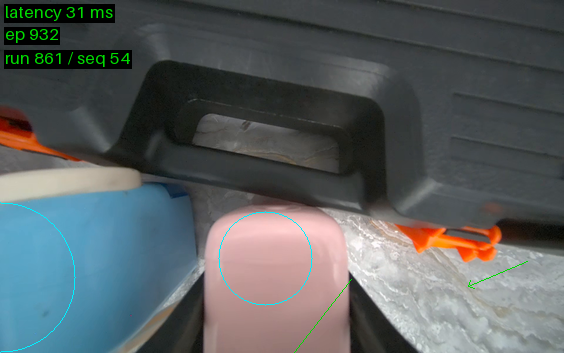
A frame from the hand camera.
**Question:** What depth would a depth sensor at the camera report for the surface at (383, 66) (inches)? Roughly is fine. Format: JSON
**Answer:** {"result_in": 3}

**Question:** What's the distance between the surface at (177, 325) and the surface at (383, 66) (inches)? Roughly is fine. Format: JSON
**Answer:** {"result_in": 5}

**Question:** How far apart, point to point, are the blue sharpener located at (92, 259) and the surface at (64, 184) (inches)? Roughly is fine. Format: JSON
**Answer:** {"result_in": 1}

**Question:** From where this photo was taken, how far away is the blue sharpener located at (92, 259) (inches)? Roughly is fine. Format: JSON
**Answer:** {"result_in": 3}

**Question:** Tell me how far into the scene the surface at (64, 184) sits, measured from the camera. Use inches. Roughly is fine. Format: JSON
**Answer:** {"result_in": 3}

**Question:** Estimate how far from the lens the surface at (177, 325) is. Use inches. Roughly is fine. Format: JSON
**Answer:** {"result_in": 3}

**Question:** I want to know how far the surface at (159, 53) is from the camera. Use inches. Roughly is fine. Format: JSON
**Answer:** {"result_in": 3}

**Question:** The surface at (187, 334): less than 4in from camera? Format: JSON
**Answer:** {"result": true}

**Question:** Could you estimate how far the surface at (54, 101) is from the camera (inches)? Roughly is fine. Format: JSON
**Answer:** {"result_in": 3}

